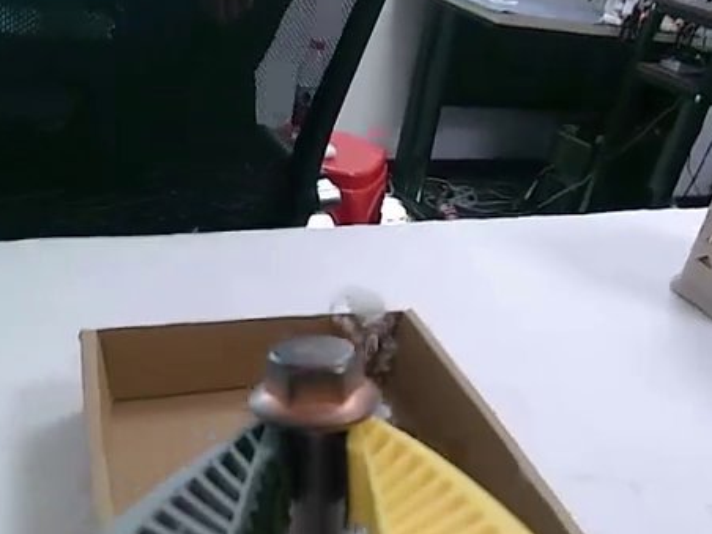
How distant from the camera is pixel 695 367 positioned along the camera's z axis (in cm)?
50.7

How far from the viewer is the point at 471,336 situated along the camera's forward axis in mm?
483

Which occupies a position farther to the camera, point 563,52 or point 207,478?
point 563,52

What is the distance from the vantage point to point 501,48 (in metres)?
2.215

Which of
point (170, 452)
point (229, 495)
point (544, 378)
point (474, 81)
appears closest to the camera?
point (229, 495)

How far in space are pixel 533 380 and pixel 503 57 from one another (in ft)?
6.397

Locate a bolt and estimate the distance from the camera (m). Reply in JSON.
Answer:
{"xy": [307, 383], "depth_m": 0.112}

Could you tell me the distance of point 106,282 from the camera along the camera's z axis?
0.447m

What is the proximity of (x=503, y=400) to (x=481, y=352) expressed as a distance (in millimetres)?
51

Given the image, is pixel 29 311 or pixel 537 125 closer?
pixel 29 311

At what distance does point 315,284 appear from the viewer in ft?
1.650

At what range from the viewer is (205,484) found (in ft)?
0.331

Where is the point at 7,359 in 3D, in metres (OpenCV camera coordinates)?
(-0.180, 0.048, 0.363)

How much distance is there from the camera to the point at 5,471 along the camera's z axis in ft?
0.989

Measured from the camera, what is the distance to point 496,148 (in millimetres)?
2475

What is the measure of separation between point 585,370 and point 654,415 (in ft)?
0.165

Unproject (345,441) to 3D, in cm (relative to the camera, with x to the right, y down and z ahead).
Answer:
(-0.2, 2.8, 11.4)

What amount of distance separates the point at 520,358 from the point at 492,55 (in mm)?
1904
